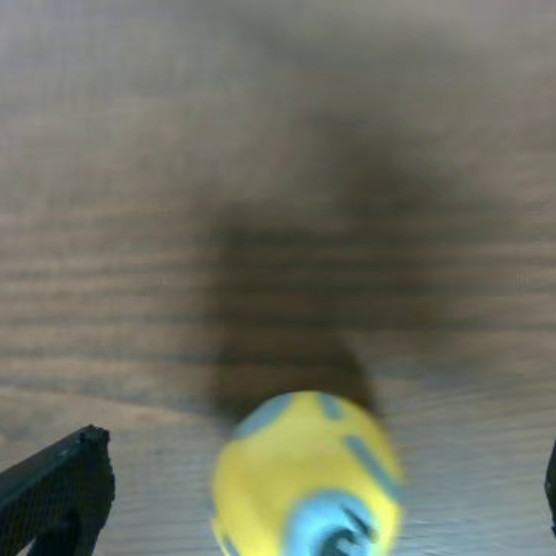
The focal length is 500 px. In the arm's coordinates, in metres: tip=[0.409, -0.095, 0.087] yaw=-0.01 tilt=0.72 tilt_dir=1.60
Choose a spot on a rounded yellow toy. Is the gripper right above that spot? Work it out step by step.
Rounded yellow toy: pixel (309, 473)
Where the gripper would land: (322, 446)
Offset right in the picture ≈ -0.003 m
Offset up in the picture ≈ -0.006 m
Picture right, in the arm's axes = (cos(yaw), sin(yaw)) = (cos(-0.01), sin(-0.01)) = (1.000, -0.010)
Picture up, in the arm's axes = (-sin(yaw), cos(yaw)) = (0.010, 1.000)
Move = offset right × picture right + offset up × picture up = -0.003 × (1.000, -0.010) + (-0.006) × (0.010, 1.000) = (-0.003, -0.006) m
Goal = tip + move = (0.409, -0.095) + (-0.003, -0.006) = (0.406, -0.101) m
Length of the move = √((-0.003)² + (-0.006)²) = 0.007 m
Lined up (within 0.02 m)? 0.007 < 0.02, so yes
